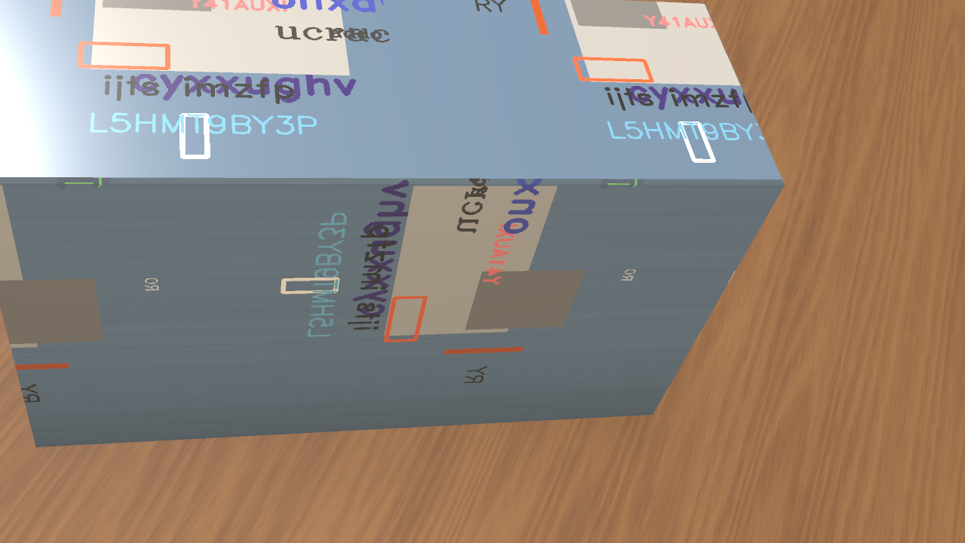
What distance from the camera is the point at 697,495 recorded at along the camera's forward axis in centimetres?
29.7

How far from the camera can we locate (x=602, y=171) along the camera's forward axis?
22.8 centimetres

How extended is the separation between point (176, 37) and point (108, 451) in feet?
0.351

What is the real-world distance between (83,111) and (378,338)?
8.3 cm

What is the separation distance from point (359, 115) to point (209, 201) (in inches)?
1.40

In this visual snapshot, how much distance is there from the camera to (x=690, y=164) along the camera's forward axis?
23.4 centimetres

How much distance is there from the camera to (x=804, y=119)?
404 millimetres

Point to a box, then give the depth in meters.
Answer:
(363,210), 0.221 meters

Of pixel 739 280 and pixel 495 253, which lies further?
pixel 739 280

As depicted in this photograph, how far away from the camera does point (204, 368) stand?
10.05 inches

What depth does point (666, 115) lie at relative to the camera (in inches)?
9.55

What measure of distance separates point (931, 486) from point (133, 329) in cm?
22.0

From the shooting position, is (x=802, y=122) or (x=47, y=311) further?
(x=802, y=122)

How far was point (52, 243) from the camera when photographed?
8.40 inches

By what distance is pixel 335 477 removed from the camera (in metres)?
0.281

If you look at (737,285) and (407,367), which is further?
(737,285)

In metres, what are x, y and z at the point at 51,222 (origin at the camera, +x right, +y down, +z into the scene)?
(-0.081, -0.009, 0.209)

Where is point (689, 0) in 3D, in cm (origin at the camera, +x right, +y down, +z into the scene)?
(8.2, -10.7, 43.7)
